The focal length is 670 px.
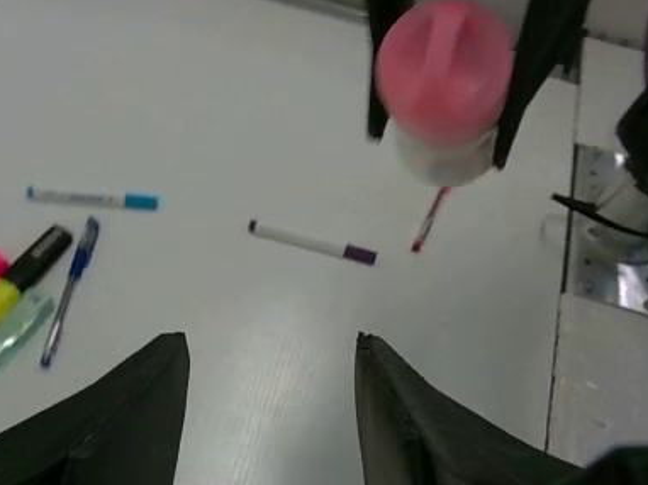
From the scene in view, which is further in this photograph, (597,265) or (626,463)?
(597,265)

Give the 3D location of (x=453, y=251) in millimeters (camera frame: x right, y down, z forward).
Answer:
(124, 9, 644)

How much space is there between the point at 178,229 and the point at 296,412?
0.207 metres

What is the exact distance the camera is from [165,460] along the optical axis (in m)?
0.127

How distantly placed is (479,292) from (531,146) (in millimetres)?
213

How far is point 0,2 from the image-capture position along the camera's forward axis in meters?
0.779

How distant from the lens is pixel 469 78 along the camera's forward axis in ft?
0.684

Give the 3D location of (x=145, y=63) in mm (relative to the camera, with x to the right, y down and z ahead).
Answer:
(-201, -201, 745)

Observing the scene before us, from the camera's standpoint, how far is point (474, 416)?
0.095 meters

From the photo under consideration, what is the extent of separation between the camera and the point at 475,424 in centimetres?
9.3

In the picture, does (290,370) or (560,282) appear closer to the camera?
(290,370)

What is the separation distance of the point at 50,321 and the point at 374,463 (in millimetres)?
497

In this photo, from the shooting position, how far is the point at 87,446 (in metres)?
0.083

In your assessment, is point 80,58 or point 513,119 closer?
point 513,119

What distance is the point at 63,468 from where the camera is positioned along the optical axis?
2.92 inches

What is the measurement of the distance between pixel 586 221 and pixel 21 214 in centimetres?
54.3

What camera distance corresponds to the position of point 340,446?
517 mm

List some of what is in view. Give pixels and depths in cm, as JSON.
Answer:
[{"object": "blue pen", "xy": [68, 289], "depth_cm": 56.4}, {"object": "green highlighter", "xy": [11, 334], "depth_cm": 52.3}]
